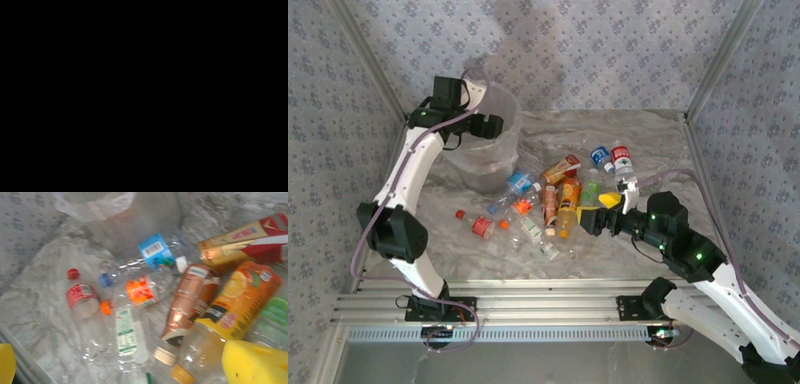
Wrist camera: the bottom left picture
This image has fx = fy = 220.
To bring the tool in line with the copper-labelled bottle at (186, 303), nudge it right.
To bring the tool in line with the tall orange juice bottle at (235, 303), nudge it right.
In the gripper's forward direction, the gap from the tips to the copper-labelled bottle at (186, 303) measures 21.7 centimetres.
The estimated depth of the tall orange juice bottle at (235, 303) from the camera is 30.4 centimetres.
